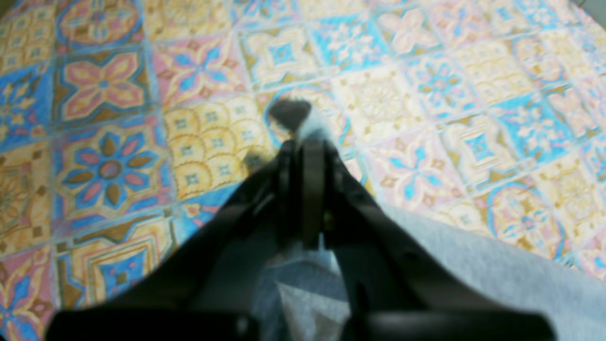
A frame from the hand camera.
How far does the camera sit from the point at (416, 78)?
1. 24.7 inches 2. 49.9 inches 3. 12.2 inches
3. 12.2 inches

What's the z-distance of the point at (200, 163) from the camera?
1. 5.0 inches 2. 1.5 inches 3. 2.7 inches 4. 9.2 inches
4. 9.2 inches

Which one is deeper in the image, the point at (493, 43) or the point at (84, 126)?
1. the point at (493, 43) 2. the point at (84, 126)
1. the point at (493, 43)

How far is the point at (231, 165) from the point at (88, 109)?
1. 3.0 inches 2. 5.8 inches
2. 5.8 inches

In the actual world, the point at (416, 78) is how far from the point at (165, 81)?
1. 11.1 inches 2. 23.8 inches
1. 11.1 inches

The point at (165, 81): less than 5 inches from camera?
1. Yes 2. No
2. No

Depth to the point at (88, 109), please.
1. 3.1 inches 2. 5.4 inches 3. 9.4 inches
3. 9.4 inches

